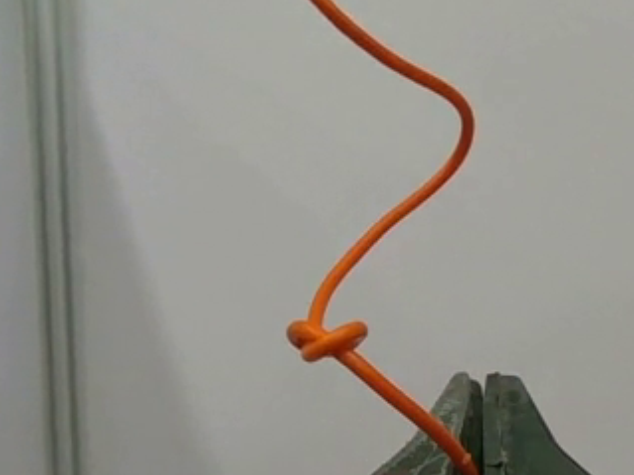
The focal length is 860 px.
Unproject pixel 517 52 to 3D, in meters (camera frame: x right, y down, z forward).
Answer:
(0.167, -0.154, 0.704)

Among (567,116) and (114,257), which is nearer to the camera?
(567,116)

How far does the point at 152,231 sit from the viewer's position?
94.6 cm

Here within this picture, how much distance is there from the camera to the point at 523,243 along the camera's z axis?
702 mm

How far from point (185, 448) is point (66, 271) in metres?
0.23

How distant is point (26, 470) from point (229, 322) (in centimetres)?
28.3

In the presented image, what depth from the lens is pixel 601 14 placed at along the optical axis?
662mm

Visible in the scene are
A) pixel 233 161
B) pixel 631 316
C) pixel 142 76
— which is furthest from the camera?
pixel 142 76

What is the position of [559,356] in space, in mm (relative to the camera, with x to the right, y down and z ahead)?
(199, 99, 685)

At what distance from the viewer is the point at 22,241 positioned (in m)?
0.98

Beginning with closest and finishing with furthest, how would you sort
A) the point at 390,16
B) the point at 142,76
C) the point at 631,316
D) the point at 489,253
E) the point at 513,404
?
the point at 513,404, the point at 631,316, the point at 489,253, the point at 390,16, the point at 142,76

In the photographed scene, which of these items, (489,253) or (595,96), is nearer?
(595,96)

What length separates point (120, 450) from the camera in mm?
982

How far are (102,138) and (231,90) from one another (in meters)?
0.18

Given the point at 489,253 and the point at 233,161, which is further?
the point at 233,161

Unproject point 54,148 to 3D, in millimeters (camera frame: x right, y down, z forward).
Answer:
(-268, -93, 995)

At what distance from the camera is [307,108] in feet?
2.73

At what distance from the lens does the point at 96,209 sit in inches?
39.03

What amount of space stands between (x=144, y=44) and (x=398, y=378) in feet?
1.44

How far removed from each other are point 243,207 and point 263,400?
19.0 centimetres

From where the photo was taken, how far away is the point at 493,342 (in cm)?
72.0

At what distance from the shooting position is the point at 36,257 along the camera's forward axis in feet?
3.26

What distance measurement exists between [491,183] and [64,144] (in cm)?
50.5
